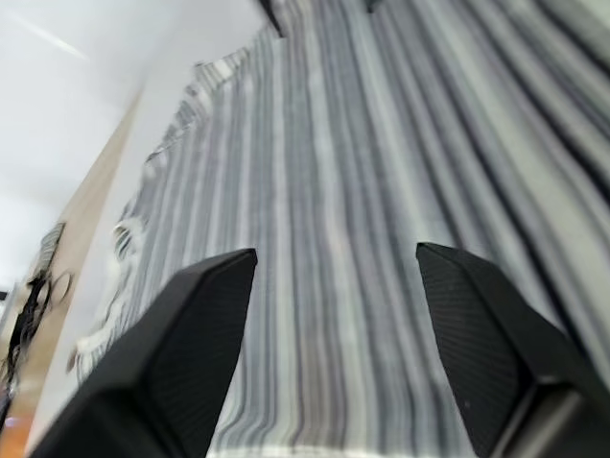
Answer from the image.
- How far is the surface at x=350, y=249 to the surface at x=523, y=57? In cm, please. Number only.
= 12
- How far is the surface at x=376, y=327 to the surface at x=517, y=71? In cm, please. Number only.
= 13
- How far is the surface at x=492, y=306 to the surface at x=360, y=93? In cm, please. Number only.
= 18
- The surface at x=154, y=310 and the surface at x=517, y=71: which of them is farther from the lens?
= surface at x=517, y=71
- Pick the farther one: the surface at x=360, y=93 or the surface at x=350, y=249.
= surface at x=360, y=93
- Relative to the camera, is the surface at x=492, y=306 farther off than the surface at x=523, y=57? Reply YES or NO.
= NO
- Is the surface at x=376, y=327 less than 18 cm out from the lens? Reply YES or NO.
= YES
